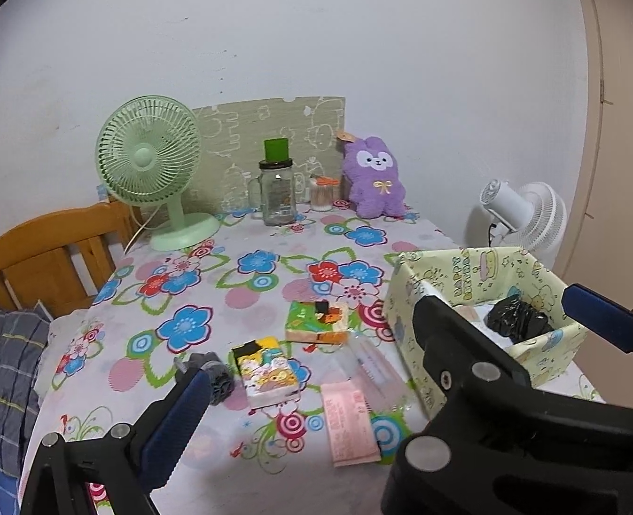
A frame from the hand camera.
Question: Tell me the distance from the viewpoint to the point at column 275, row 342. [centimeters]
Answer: 30.2

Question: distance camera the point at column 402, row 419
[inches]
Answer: 9.2

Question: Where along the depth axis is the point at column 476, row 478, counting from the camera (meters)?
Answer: 0.032

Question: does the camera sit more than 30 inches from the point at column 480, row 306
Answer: no

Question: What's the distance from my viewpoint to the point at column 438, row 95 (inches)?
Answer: 27.0

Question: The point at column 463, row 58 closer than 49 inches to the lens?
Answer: yes

